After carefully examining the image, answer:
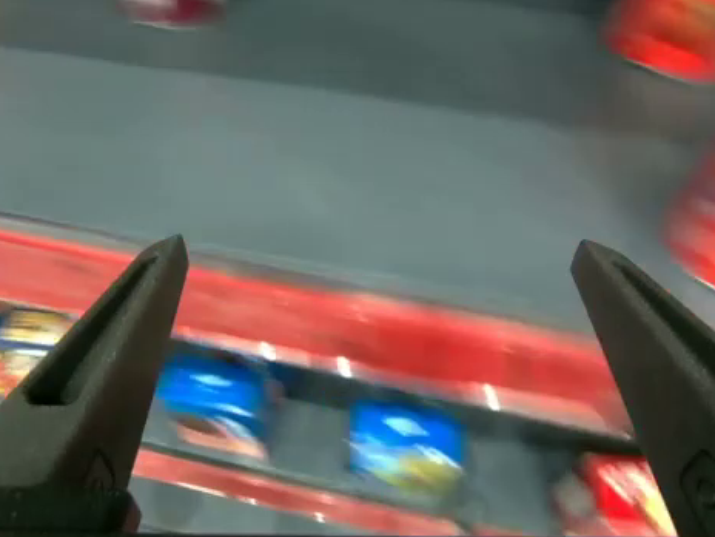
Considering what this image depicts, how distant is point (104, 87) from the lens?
33.0cm

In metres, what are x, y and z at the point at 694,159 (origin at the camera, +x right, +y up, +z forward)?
(0.206, 0.067, 0.313)

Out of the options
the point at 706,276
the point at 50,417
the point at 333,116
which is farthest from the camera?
the point at 333,116

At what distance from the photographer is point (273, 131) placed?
0.31 meters

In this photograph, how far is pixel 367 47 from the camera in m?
0.37

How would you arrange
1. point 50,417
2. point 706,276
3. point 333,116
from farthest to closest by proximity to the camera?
1. point 333,116
2. point 706,276
3. point 50,417

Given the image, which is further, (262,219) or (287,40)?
(287,40)

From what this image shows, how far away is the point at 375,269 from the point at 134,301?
6.62 inches

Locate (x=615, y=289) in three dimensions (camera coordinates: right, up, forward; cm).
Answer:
(5.3, -0.4, 10.6)

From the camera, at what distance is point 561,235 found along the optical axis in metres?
0.27

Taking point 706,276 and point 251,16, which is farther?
point 251,16

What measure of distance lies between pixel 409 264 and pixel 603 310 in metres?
0.15

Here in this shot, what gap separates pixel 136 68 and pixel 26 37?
0.09 meters

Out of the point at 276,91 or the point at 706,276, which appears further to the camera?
the point at 276,91

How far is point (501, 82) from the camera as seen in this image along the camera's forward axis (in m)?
0.35

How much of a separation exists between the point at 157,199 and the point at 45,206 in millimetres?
60

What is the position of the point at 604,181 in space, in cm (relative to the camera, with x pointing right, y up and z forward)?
(14.5, 5.1, 29.9)

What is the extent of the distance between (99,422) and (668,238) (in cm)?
28.9

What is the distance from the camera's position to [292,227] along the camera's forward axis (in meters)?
0.27

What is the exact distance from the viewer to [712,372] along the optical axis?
0.281 feet

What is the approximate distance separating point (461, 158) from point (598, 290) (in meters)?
0.20

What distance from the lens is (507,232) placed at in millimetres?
274

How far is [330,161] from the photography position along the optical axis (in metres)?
0.30
